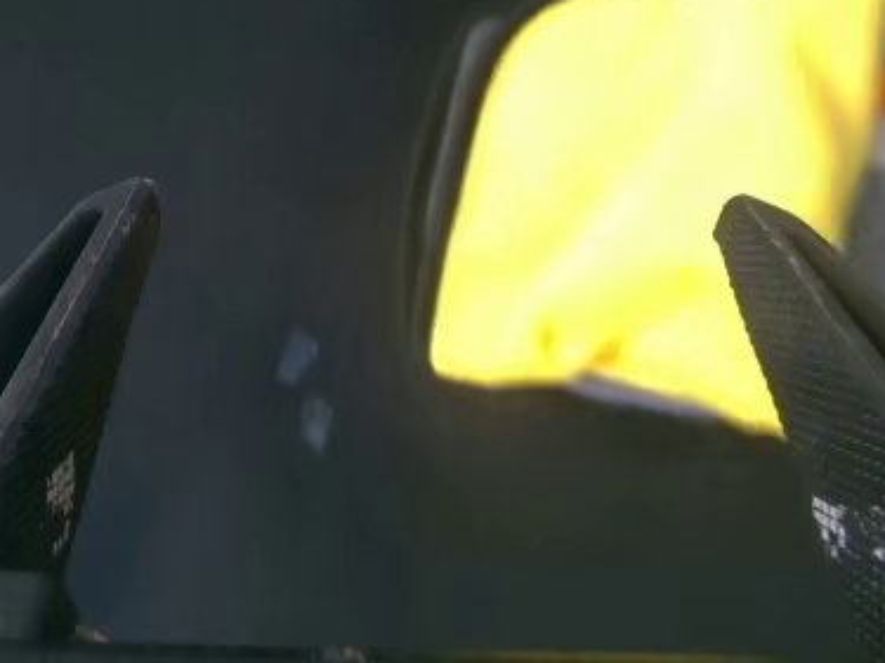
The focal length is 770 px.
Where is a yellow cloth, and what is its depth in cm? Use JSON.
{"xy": [685, 88], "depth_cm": 24.8}
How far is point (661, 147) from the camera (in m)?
0.25
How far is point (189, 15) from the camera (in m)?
0.54
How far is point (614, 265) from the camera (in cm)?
25.6
